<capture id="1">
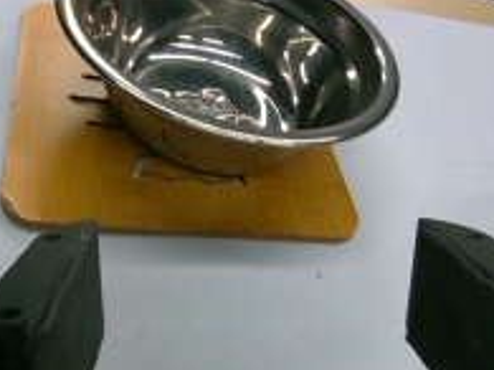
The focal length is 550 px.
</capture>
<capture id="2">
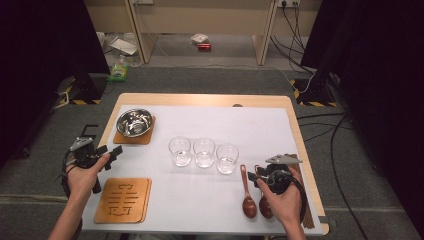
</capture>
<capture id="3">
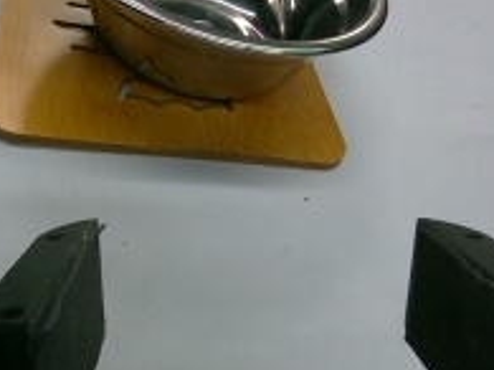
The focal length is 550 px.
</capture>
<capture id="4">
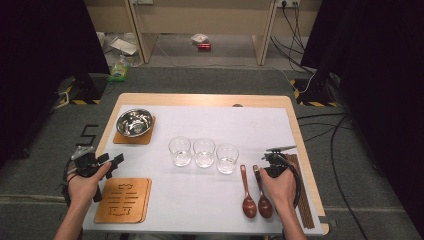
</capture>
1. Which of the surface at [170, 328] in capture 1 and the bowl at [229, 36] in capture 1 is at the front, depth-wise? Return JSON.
{"answer": "surface at [170, 328] in capture 1"}
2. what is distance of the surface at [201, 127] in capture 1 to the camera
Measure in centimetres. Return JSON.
{"answer_cm": 17}
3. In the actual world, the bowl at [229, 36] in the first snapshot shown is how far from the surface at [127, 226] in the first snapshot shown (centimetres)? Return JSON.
{"answer_cm": 12}
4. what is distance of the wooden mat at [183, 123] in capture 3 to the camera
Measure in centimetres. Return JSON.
{"answer_cm": 21}
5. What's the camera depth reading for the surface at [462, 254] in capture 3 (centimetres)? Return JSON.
{"answer_cm": 9}
